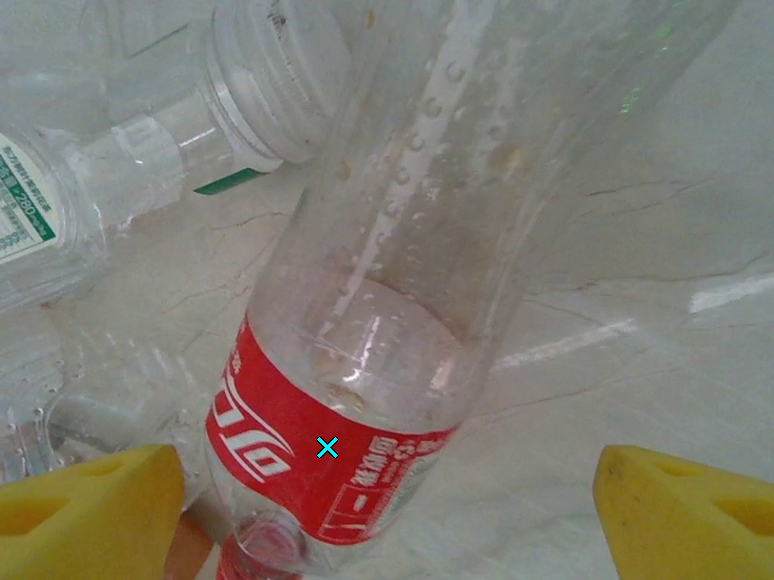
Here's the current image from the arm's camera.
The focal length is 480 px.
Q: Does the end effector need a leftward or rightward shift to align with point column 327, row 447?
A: Left
